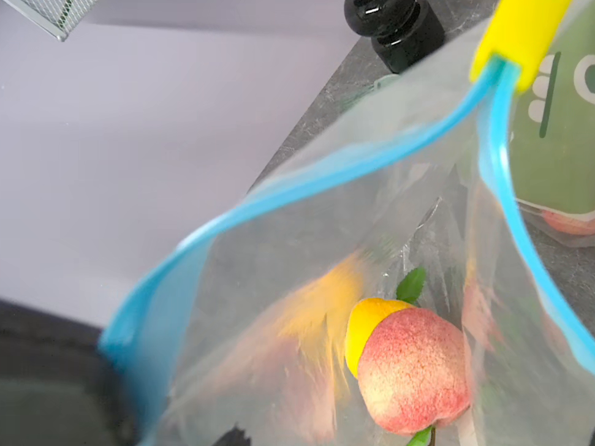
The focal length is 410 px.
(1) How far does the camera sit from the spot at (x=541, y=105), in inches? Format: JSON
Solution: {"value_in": 10}
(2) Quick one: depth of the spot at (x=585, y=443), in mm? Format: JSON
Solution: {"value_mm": 227}
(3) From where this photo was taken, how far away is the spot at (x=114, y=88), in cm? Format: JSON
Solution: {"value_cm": 65}
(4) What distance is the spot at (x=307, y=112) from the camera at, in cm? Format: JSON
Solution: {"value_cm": 70}
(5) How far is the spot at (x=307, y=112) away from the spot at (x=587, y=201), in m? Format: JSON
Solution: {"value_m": 0.52}
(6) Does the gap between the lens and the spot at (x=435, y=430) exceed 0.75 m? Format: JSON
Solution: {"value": false}
